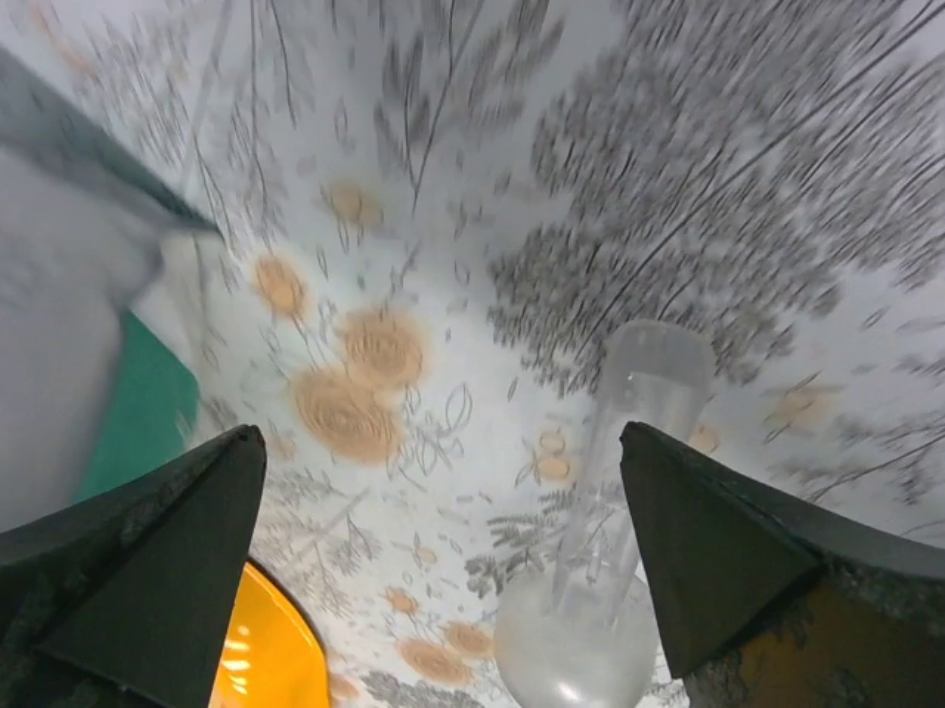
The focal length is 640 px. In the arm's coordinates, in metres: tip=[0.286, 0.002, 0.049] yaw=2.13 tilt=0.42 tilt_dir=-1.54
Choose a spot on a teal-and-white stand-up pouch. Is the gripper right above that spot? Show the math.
Teal-and-white stand-up pouch: pixel (6, 397)
Where the gripper would land: (502, 328)
Error right in the image ≈ -0.098 m
Error up in the image ≈ 0.008 m (measured in the arm's xy plane; from this camera angle, the point appears below the landing spot)
Image right, in the arm's axes = (cos(yaw), sin(yaw)) = (cos(2.13), sin(2.13)) = (-0.531, 0.848)
Image up, in the arm's axes = (-sin(yaw), cos(yaw)) = (-0.848, -0.531)
Move = error right × image right + error up × image up = -0.098 × (-0.531, 0.848) + 0.008 × (-0.848, -0.531) = (0.045, -0.087) m
Target = tip + move = (0.286, 0.002) + (0.045, -0.087) = (0.331, -0.085) m
Length of the move = √(0.045² + (-0.087)²) = 0.098 m
Lined up (within 0.02 m)? 0.098 ≥ 0.02, so no
